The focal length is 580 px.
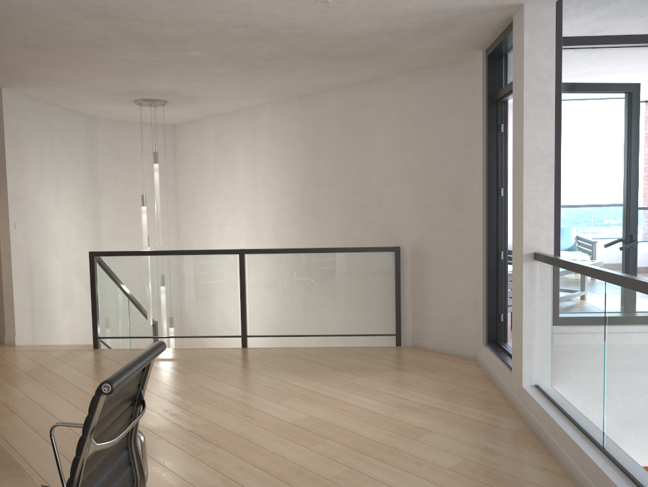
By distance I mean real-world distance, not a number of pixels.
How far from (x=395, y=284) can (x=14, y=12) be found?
12.7 ft

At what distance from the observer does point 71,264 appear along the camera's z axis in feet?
24.4

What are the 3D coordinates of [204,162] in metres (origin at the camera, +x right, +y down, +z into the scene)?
(-1.75, -1.18, 8.48)

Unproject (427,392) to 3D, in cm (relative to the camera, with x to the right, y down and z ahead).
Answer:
(78, 113, 440)

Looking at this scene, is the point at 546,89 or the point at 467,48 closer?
the point at 546,89

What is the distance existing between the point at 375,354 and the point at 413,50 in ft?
9.07

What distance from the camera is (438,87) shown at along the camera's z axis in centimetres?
541

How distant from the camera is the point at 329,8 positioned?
3.75m

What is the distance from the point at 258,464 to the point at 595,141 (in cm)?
300

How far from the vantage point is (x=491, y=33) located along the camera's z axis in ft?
14.4

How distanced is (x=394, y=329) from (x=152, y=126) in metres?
5.13

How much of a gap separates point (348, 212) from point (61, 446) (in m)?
3.75

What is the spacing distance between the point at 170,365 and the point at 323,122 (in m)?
3.13

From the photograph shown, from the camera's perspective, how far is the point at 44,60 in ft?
16.2

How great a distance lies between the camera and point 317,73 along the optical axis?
5.63 m

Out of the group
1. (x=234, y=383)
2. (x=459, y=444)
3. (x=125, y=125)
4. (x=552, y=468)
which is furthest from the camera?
(x=125, y=125)

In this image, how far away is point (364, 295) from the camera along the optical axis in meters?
5.83

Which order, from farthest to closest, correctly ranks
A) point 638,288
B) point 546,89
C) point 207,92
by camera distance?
1. point 207,92
2. point 546,89
3. point 638,288

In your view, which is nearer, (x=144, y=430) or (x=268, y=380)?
(x=144, y=430)

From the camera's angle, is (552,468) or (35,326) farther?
(35,326)

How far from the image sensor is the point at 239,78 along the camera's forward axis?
19.0ft

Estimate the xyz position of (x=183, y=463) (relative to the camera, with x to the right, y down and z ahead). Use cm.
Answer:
(-79, 124, 328)

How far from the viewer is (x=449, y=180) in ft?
17.7
